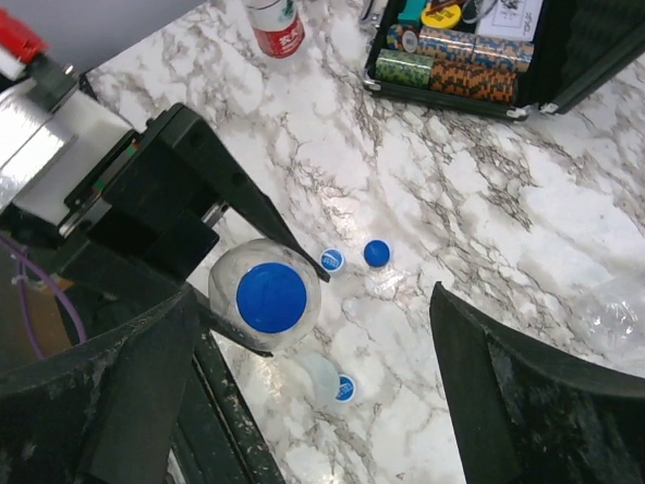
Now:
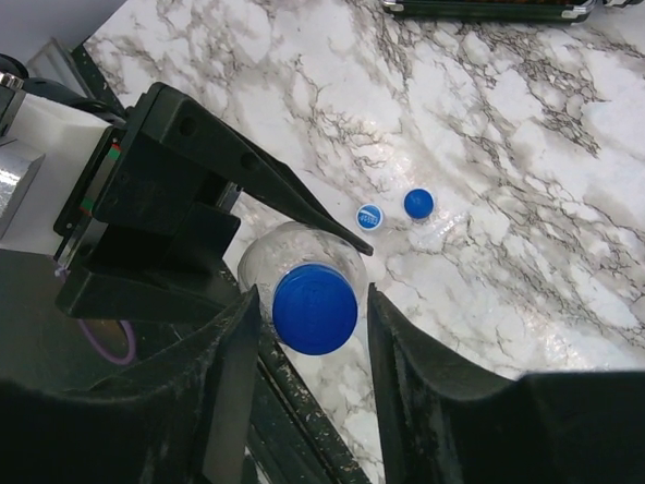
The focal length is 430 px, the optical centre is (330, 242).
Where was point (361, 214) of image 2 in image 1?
[324, 256]
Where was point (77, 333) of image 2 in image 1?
[23, 344]
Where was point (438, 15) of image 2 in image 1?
[408, 99]
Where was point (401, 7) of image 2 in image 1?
[378, 87]
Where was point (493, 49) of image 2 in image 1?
[451, 132]
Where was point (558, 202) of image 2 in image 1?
[496, 265]
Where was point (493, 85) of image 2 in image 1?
[449, 161]
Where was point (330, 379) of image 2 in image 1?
[276, 411]
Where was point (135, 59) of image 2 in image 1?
[134, 94]
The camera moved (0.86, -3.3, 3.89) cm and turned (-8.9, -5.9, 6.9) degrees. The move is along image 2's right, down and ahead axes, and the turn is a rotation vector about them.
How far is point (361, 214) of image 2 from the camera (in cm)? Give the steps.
Match in image 1: (324, 256)
Lens distortion: small
Without the rotation = (324, 256) rotated by (8.9, 5.9, -6.9) degrees = (366, 187)
Shift in y = 187 − 214 = -27 px
Pixels from centre = 187 − 242 = -55 px
Depth = (focal length × move down − pixels from centre × move ahead) ÷ shift = (430 × (-3.3) − (-55) × 3.89) ÷ (-27) = (-1419 − (-213.95)) ÷ (-27) = -1205.05 ÷ (-27) = 44.6 cm
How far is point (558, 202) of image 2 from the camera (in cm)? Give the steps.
Match in image 1: (496, 265)
Lens distortion: small
Without the rotation = (496, 265) rotated by (8.9, 5.9, -6.9) degrees = (548, 174)
Shift in y = 174 − 202 = -28 px
Pixels from centre = 174 − 242 = -68 px
Depth = (focal length × move down − pixels from centre × move ahead) ÷ shift = (430 × (-3.3) − (-68) × 3.89) ÷ (-28) = (-1419 − (-264.52)) ÷ (-28) = -1154.48 ÷ (-28) = 41.2 cm
